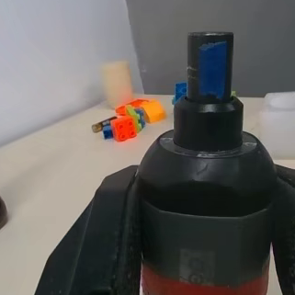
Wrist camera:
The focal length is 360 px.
Which is farther from the spot the photo was taken from, point (x=45, y=117) or the electric screwdriver near (x=206, y=225)?
Point (x=45, y=117)
Depth to point (x=200, y=267), please. Measure in cm.
~8.0 centimetres
What's the z-distance of point (x=150, y=190) from the camera (cm)?
~8.1 centimetres
I want to know how far point (x=199, y=158) is from the camera. Measure in cm.
~7.7 centimetres
How much extra depth does point (x=136, y=42) have over point (x=279, y=244) (cm)?
~86.4 centimetres
What is the Euclidean distance between point (x=279, y=244) and the electric screwdriver near (x=206, y=225) (cm)?
~2.0 centimetres
